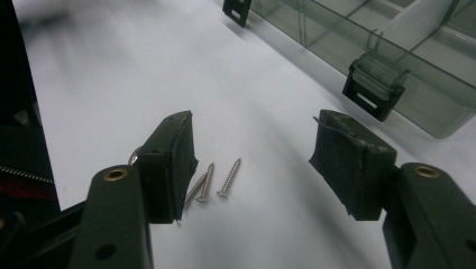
Give an estimate of the distance between the black latch at [374, 89] and the small screw at [222, 193]. No need to be exact. 9 cm
Is the black latch at [374, 89]'s width under 1 cm? Nope
